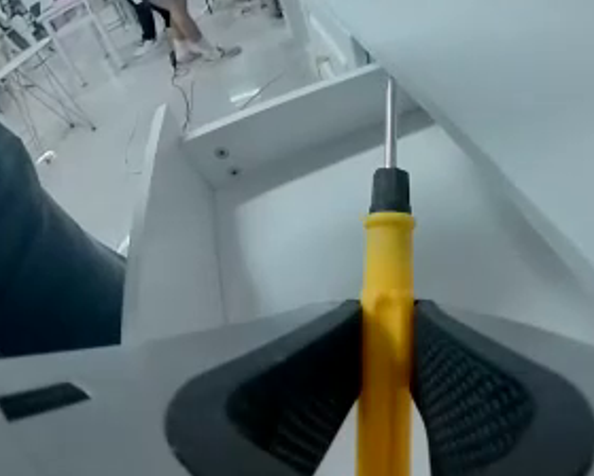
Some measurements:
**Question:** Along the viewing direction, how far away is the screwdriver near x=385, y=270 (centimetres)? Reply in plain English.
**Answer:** The estimated depth of the screwdriver near x=385, y=270 from the camera is 11.4 cm.

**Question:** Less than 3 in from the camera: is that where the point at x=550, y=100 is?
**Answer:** No.

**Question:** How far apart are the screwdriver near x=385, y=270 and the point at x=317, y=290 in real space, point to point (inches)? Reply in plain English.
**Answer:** The point at x=317, y=290 lies at a distance from the screwdriver near x=385, y=270 of about 7.3 in.

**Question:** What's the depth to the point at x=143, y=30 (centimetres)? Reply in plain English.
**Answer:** The range from the camera to the point at x=143, y=30 is 269.7 cm.

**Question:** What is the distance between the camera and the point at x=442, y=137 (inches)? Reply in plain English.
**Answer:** Measured from the camera, the point at x=442, y=137 is 13.1 in away.

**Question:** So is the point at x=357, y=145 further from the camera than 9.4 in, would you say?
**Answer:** Yes.

